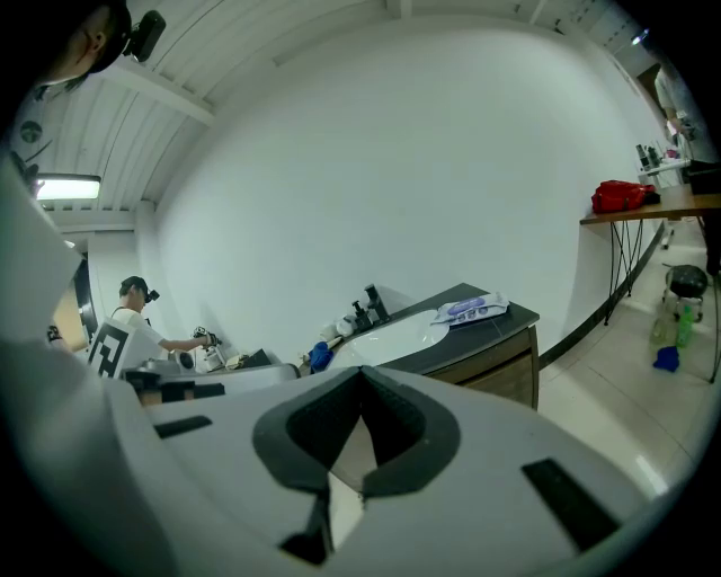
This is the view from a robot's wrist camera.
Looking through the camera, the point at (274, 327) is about 37.8 inches away.
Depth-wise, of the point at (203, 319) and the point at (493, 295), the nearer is the point at (493, 295).
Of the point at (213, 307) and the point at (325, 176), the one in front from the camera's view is the point at (325, 176).
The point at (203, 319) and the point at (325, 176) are 58.1 inches apart.
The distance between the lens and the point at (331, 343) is 30.4 inches.
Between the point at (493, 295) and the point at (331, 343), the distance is 26.5 inches.
